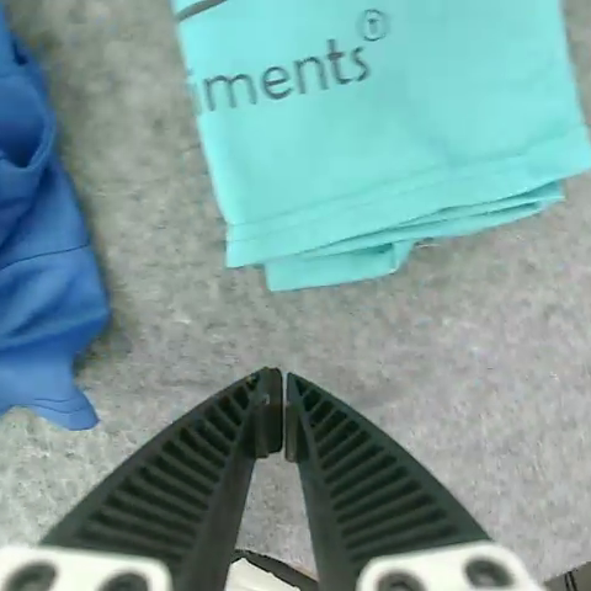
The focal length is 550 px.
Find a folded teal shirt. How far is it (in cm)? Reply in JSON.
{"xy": [384, 137], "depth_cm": 22.0}
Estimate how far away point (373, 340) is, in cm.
26.1
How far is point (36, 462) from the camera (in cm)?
26.7
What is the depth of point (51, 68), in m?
0.231
